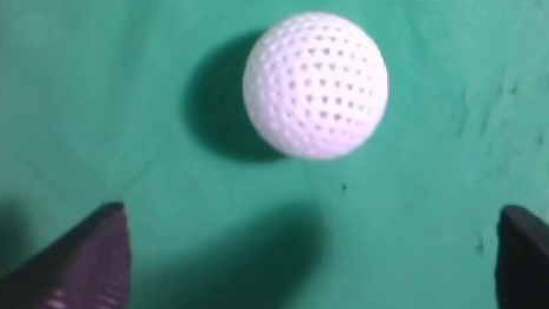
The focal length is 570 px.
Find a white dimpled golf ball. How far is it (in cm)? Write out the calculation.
Location: (314, 78)
Endpoints: (264, 34), (367, 138)
Apparent size = sqrt((367 - 264)**2 + (138 - 34)**2) = 146 px
Actual size ~ 3.9 cm
Distance = focal length * actual size / apparent size = 570 * 3.9 / 146 = 15.2 cm
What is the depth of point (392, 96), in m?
0.183
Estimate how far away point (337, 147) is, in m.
0.151
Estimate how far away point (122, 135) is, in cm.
19.0
